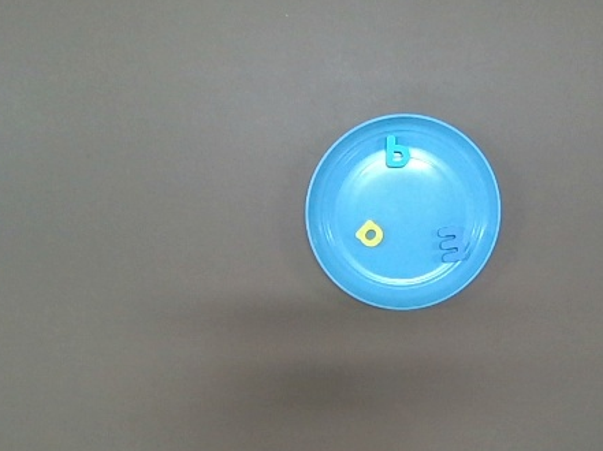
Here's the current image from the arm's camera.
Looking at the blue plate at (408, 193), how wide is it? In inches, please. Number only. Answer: 7.7
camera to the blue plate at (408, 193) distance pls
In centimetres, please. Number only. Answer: 54.8
